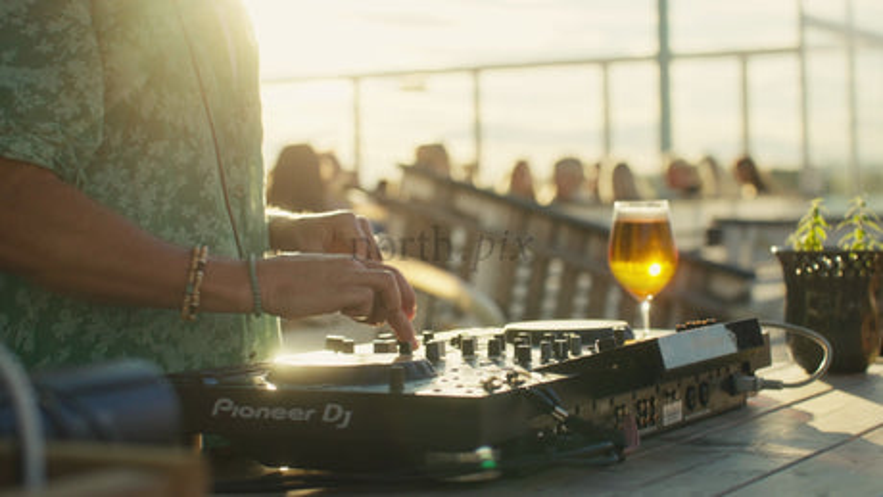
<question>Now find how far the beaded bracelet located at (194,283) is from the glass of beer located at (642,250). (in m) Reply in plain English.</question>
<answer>About 0.78 m, straight-line.</answer>
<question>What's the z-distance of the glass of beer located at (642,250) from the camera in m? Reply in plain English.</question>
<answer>2.13 m from the camera.</answer>
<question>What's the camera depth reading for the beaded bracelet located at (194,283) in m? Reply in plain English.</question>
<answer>About 1.53 m.</answer>
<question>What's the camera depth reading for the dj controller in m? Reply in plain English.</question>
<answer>1.29 m, roughly.</answer>
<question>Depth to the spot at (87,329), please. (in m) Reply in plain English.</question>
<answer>Its depth is about 1.72 m.</answer>
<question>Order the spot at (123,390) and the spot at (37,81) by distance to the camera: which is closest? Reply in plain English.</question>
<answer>The spot at (123,390) is closer to the camera.</answer>
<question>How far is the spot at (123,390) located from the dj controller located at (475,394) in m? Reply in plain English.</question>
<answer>Looks like 0.42 m.</answer>
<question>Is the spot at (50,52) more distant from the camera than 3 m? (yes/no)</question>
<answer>No.</answer>
